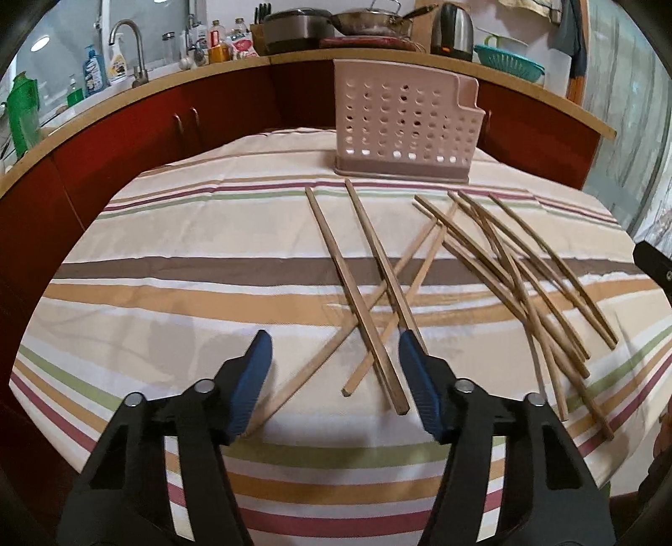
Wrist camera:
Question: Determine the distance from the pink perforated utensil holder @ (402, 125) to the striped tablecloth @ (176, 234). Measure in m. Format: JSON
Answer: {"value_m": 0.275}

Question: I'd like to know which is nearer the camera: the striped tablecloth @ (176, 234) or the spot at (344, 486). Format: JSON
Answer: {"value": "spot at (344, 486)"}

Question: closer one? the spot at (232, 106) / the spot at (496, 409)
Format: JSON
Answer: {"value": "spot at (496, 409)"}

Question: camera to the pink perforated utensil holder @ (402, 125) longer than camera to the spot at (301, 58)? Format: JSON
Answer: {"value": false}

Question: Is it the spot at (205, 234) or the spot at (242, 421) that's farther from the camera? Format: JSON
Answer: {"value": "spot at (205, 234)"}

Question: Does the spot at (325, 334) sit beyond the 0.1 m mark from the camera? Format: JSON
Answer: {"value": true}

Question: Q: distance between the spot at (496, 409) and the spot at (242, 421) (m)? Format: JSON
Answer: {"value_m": 0.084}

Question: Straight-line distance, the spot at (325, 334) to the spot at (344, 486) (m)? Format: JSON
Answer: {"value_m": 0.094}

